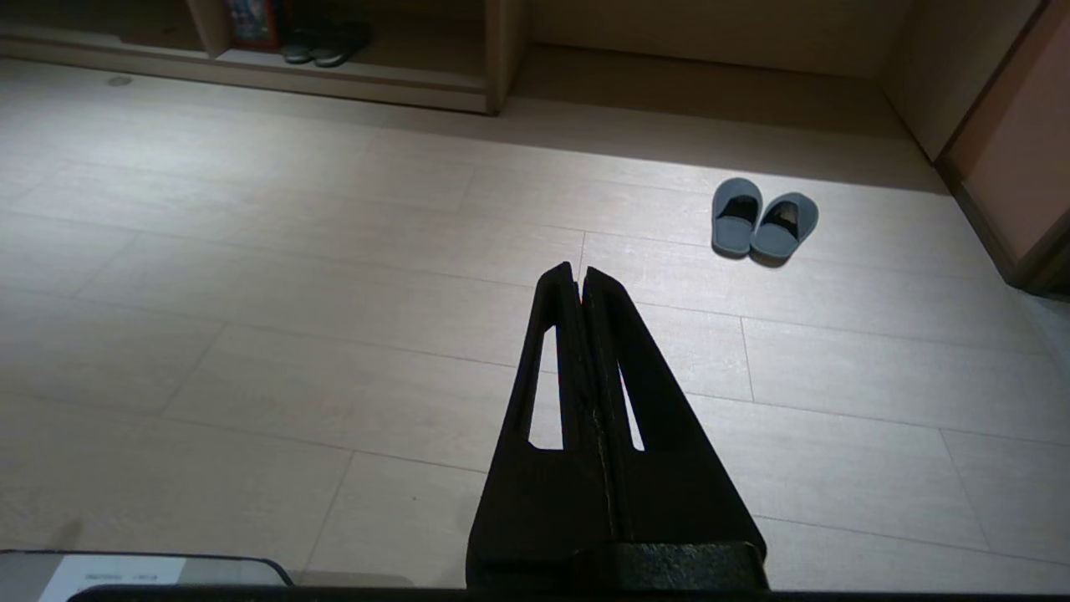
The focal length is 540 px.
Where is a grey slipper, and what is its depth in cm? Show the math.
Pixel: (737, 197)
Edges: (712, 217), (757, 218)
Apparent size = √((757 - 712)² + (218 - 217)²) = 45 px
Physical size ≈ 9.6 cm
Depth = focal length × physical size / apparent size = 540 × 9.6 / 45 = 115.2 cm
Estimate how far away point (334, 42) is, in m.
1.528
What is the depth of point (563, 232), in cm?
115.4
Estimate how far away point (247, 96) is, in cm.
148.8
